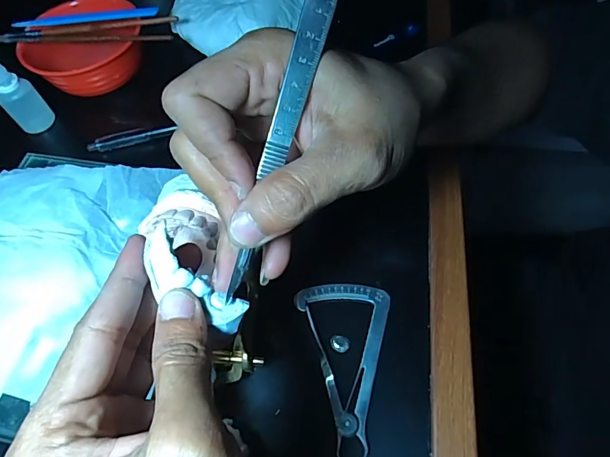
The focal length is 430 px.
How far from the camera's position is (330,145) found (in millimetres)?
167

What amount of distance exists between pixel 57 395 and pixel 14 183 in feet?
0.820

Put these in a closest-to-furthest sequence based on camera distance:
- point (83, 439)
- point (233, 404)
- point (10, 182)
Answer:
point (83, 439)
point (233, 404)
point (10, 182)

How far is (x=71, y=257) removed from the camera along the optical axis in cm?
29.9

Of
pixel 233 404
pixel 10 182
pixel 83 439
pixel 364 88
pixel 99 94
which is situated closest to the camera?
pixel 83 439

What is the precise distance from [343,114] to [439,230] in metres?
0.165

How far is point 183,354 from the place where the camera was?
0.544 ft

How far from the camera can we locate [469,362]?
27.1 cm

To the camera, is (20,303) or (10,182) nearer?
(20,303)

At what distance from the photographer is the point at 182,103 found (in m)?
0.157

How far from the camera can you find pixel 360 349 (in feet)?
0.922

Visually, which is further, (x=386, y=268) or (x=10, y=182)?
(x=10, y=182)

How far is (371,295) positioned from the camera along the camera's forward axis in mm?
296

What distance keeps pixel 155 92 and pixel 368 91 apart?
30.8 cm

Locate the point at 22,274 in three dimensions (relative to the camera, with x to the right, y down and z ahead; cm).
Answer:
(-19.1, 3.0, 29.4)

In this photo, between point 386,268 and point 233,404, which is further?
point 386,268

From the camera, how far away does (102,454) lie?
0.152 metres

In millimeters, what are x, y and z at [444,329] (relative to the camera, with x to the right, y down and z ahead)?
(88, 63, 280)

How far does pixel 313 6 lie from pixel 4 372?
0.905 ft

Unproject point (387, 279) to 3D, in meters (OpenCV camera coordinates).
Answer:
(0.056, 0.034, 0.300)

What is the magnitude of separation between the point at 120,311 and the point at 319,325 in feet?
0.469

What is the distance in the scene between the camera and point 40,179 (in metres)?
0.340

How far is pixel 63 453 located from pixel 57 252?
0.188 meters
